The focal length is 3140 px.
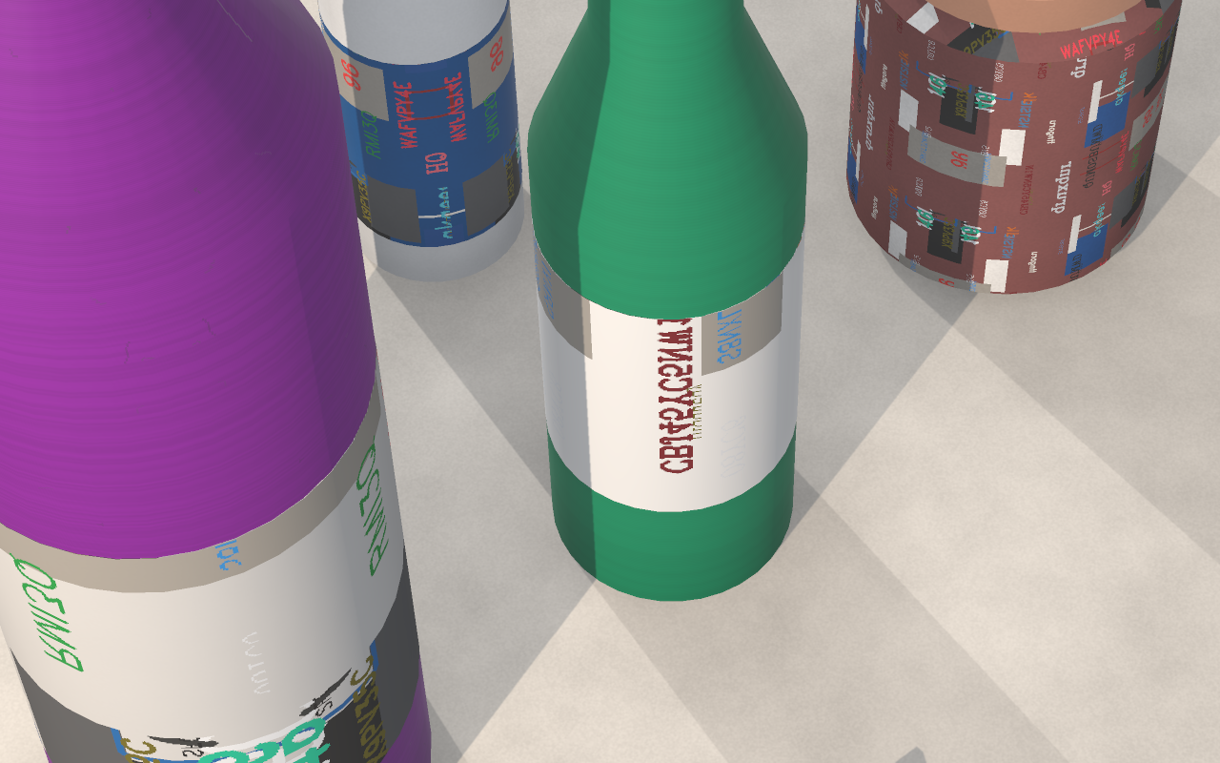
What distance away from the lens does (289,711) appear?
0.650 m

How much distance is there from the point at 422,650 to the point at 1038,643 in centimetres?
14.8

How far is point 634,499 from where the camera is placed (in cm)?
72.9

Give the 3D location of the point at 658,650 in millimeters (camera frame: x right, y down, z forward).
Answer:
(12, 65, 756)

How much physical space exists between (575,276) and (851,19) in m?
0.229

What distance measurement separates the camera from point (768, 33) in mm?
870

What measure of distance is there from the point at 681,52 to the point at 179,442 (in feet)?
0.437

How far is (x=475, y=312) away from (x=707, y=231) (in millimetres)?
176

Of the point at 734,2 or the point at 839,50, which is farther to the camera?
the point at 839,50

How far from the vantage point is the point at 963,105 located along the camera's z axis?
753 millimetres

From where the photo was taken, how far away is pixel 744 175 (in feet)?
2.122

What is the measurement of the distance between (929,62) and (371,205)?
0.499ft

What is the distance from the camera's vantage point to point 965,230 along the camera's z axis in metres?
0.790

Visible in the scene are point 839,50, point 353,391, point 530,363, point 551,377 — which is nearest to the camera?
point 353,391

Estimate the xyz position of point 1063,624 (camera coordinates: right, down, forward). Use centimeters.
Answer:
(10.9, 5.9, 75.8)

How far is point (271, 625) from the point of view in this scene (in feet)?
2.040

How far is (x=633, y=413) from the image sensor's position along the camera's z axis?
70.1cm

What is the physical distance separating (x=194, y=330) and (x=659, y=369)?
0.167 meters

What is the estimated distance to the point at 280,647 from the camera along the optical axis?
2.065ft

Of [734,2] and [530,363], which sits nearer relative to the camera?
[734,2]

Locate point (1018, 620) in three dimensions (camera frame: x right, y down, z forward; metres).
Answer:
(0.099, 0.058, 0.758)

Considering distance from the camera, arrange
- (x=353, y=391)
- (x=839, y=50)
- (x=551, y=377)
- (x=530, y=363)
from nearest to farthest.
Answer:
(x=353, y=391)
(x=551, y=377)
(x=530, y=363)
(x=839, y=50)

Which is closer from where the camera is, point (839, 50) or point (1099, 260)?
point (1099, 260)
